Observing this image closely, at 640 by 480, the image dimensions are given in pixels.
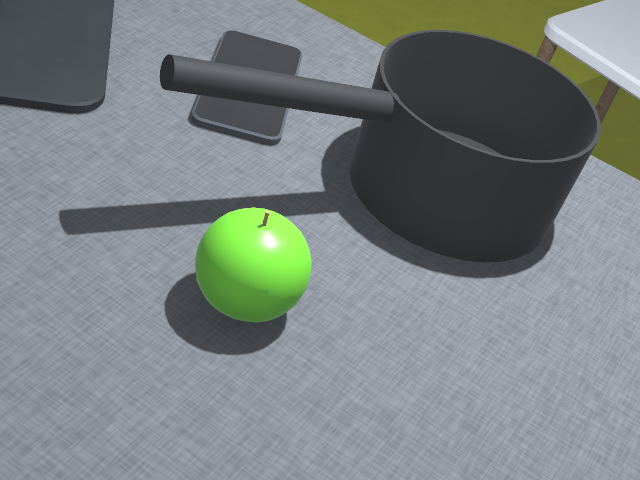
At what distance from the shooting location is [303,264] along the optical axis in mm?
608

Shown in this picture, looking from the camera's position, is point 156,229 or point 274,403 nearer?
point 274,403

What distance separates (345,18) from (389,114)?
201.0 centimetres

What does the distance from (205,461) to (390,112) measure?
0.281m

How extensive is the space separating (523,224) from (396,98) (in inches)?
5.12

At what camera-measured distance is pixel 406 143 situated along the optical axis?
0.697 meters

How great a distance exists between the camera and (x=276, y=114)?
0.804 m

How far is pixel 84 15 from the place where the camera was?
33.23 inches

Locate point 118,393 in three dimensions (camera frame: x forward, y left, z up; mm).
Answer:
(567, 114, -87)

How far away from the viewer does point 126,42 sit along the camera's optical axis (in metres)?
0.847

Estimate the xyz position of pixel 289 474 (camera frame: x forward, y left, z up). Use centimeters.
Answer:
(55.4, 1.7, -12.9)

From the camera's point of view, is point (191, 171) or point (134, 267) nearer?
point (134, 267)

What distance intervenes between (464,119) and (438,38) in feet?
0.272

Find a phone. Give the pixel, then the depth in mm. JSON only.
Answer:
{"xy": [241, 113], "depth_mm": 793}

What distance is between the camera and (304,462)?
562 mm

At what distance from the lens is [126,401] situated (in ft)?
1.852

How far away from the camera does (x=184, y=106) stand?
79.6 centimetres

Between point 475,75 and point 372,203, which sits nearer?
point 372,203
